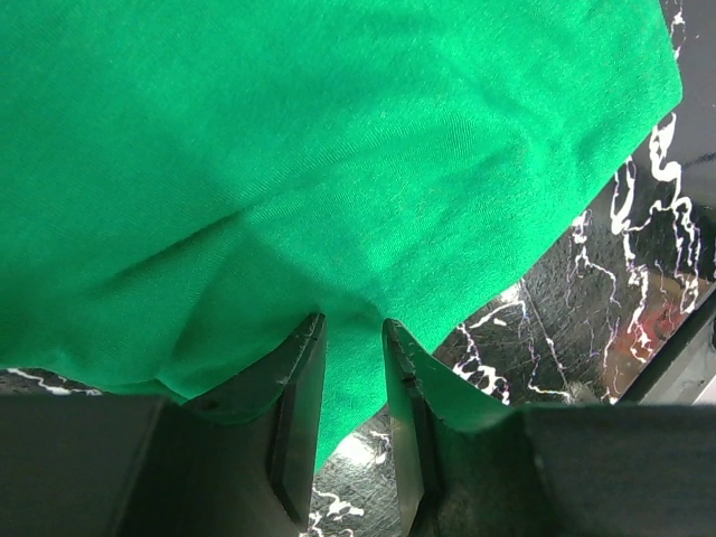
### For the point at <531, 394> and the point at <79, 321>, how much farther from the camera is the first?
16.5 cm

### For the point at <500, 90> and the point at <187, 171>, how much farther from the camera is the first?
3.4 cm

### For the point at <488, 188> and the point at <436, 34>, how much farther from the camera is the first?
2.9 cm

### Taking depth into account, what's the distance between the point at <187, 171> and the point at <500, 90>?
10.0 cm

